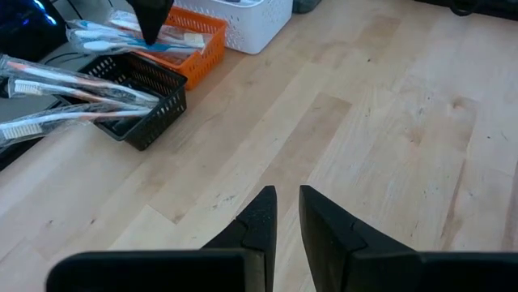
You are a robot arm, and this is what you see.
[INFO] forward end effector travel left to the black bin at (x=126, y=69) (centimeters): 32.2
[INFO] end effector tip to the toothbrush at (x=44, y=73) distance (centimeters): 38.5
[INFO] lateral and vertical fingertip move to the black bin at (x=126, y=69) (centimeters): left by 21.9, up by 3.3
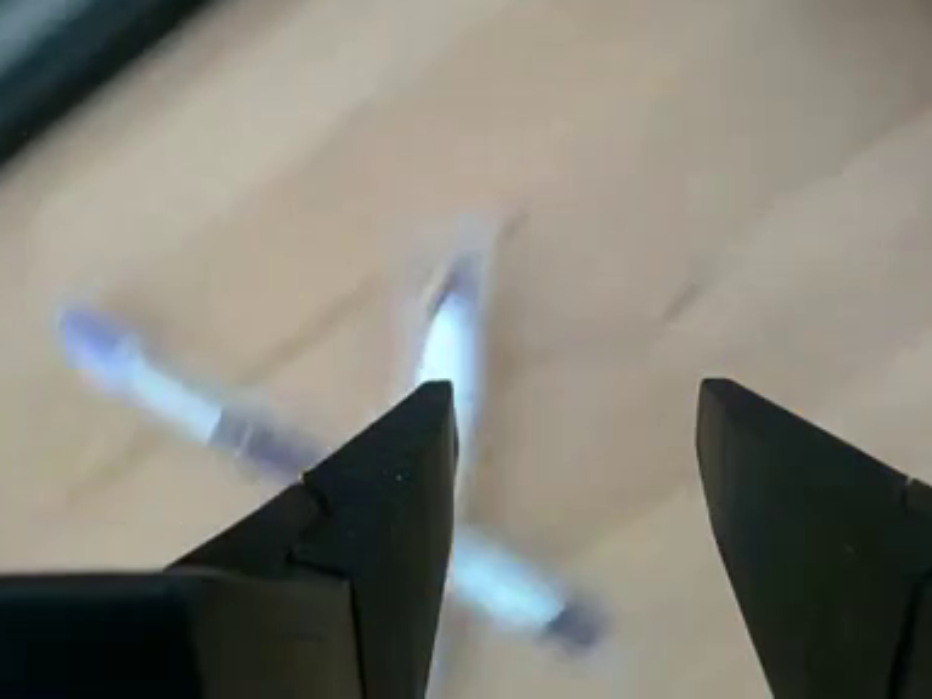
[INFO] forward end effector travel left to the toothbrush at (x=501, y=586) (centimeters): 5.9
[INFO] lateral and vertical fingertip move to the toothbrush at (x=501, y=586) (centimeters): left by 1.0, down by 8.4
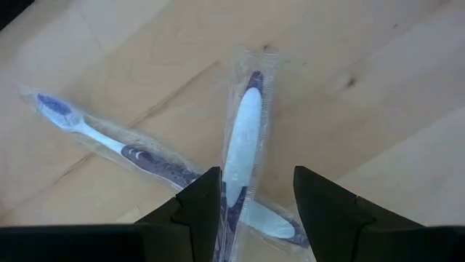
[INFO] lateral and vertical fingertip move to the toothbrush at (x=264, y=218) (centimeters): right by 0.5, down by 2.9
